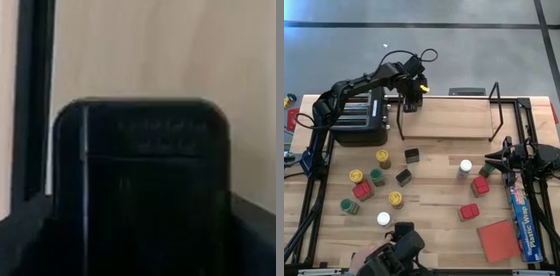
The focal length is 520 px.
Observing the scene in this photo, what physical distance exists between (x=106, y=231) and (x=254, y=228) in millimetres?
24

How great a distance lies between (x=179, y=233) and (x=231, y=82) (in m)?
0.090

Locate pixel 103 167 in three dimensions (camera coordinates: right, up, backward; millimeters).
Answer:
(-6, -5, -86)

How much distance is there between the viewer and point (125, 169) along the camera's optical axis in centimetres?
8.7

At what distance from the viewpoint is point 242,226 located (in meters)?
0.090

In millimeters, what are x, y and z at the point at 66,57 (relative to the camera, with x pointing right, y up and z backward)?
(-24, 27, -174)

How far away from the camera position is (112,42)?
172 millimetres

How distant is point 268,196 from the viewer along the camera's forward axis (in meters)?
0.166

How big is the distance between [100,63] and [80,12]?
0.019 m

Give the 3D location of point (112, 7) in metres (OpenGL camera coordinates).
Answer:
(-0.009, 0.043, -0.171)

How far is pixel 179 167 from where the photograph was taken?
8.7 centimetres

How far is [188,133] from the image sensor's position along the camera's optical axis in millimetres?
88

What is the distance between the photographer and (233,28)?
166 mm

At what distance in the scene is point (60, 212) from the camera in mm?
88

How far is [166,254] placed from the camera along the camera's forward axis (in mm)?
86
